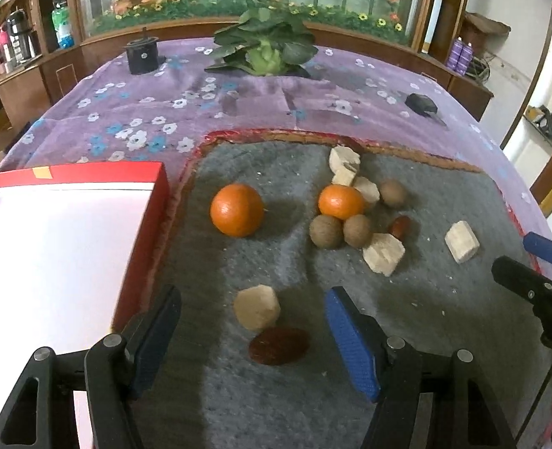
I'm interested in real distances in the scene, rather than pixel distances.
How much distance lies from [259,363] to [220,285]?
0.051 meters

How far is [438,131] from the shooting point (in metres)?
0.335

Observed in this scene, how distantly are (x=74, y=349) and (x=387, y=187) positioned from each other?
9.73 inches

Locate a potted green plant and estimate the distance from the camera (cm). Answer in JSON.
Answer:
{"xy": [266, 47], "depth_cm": 32.5}

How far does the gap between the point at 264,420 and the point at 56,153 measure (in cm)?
34.9

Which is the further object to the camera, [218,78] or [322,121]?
[218,78]

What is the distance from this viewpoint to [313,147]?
0.236 meters

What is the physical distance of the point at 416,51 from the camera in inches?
42.04

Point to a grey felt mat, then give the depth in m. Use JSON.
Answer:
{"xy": [276, 395], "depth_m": 0.105}

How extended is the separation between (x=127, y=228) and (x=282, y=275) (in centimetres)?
11.4

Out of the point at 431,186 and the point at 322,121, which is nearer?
the point at 431,186

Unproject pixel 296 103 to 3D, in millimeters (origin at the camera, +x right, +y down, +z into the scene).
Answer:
(29, -157, 314)

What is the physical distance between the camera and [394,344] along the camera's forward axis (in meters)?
0.074

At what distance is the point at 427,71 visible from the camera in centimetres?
109.3

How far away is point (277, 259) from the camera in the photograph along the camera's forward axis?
0.159 metres

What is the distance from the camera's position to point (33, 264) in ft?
0.426

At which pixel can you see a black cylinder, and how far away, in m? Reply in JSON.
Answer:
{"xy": [142, 54], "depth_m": 0.347}

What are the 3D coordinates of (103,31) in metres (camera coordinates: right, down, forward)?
(-0.852, -1.004, 0.829)

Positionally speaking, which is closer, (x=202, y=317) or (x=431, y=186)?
(x=202, y=317)

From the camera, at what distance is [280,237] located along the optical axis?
0.171 m
